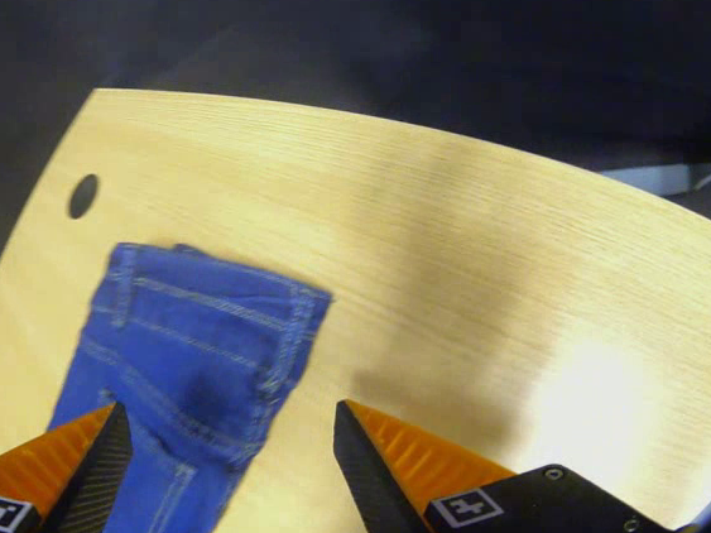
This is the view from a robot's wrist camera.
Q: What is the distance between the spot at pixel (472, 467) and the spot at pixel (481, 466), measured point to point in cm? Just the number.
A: 0.3
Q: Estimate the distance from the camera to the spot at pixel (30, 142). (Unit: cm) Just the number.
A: 25.4
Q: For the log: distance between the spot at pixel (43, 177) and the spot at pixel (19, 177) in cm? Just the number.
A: 2.5
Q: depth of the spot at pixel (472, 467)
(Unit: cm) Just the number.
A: 9.2
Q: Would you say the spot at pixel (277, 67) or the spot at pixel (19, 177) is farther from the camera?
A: spot at pixel (277, 67)
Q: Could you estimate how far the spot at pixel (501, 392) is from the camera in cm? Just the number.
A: 14.0
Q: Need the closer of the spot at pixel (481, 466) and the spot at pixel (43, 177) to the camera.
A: spot at pixel (481, 466)
